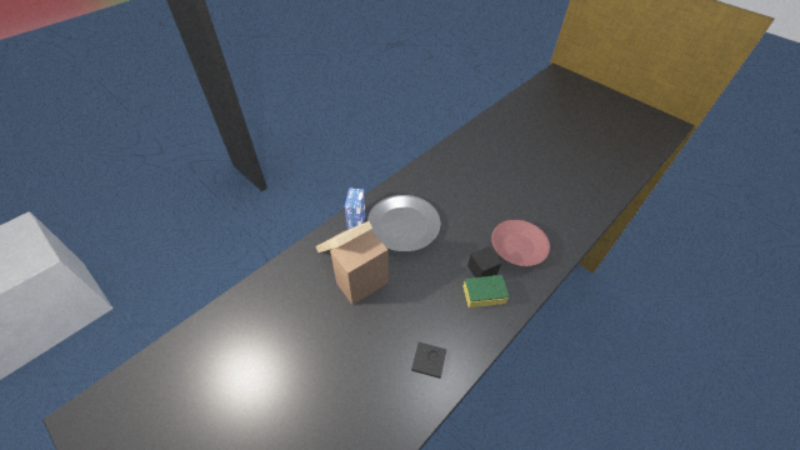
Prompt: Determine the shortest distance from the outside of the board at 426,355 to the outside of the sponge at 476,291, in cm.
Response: 11.9

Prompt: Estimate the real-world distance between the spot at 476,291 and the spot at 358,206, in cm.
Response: 34.5

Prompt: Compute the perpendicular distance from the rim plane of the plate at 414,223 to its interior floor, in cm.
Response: 1.3

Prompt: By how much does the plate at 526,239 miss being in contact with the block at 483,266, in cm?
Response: 2.4

